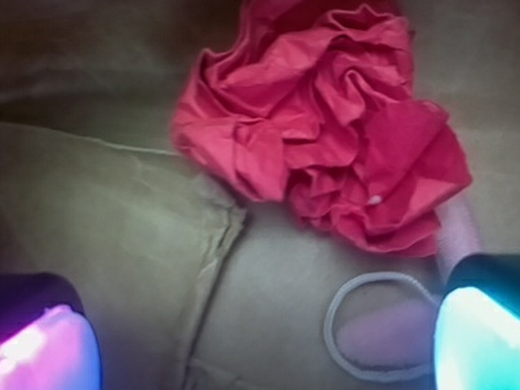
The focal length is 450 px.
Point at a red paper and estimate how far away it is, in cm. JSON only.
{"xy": [304, 117], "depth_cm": 9.8}
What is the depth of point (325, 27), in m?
0.091
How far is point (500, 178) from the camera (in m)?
0.119
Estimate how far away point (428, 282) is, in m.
0.106
